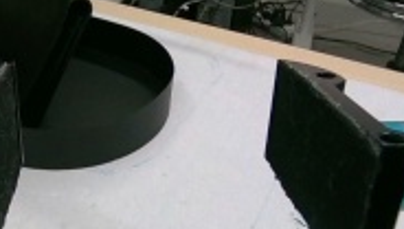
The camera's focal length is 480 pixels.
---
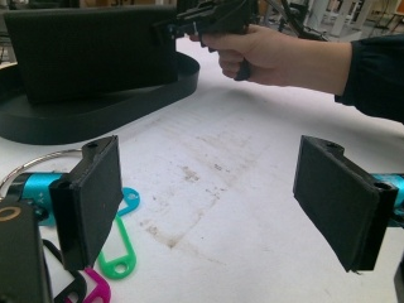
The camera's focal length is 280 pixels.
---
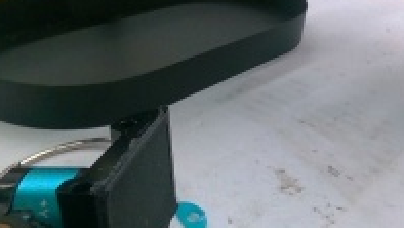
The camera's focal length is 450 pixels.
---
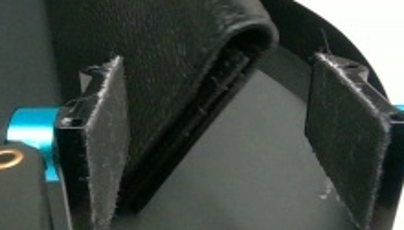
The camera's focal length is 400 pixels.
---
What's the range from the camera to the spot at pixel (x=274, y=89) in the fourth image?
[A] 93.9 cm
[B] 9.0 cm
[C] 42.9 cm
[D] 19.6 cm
[D] 19.6 cm
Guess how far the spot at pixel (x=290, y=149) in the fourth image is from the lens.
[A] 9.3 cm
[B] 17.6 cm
[B] 17.6 cm
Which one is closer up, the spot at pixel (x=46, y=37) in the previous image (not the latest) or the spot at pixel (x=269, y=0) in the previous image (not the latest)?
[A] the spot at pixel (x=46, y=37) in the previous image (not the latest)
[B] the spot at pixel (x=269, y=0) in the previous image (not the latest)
[A] the spot at pixel (x=46, y=37) in the previous image (not the latest)
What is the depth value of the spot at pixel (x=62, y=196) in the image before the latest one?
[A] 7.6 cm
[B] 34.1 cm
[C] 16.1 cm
[A] 7.6 cm
